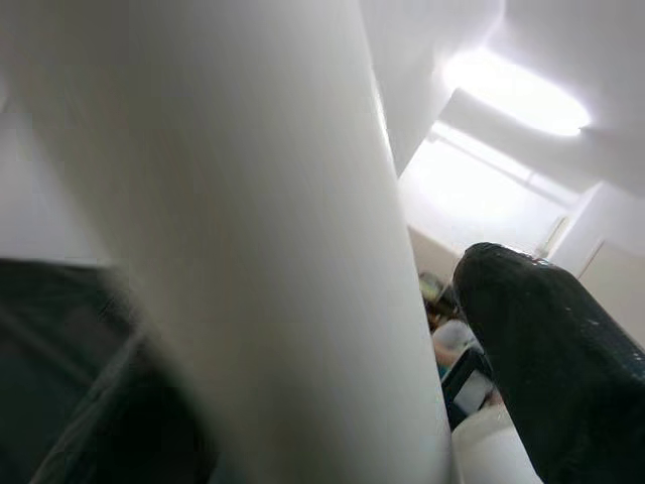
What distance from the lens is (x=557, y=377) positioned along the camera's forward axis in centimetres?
6.2

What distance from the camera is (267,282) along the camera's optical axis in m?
0.056

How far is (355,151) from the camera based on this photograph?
6.1 cm

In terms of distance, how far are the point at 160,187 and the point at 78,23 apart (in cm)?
2.0

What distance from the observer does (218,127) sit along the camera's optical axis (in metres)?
0.050

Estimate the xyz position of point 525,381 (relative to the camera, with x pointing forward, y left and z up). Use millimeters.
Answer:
(69, -34, -24)

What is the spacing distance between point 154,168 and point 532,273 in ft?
0.207

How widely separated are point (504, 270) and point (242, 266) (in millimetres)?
50

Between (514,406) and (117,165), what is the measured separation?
75 mm

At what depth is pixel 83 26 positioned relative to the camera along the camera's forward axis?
0.046 m

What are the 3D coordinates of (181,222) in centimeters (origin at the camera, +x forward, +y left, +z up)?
(5.4, 1.9, 0.3)

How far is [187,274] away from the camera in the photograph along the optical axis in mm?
57

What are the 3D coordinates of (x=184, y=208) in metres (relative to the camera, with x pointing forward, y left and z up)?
(0.053, 0.019, 0.004)

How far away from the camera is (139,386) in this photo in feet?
0.198

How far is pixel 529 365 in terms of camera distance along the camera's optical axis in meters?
0.068

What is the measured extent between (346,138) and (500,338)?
0.156 feet

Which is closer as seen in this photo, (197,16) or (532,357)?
(197,16)

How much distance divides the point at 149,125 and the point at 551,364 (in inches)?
2.65

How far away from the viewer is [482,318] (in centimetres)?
8.3
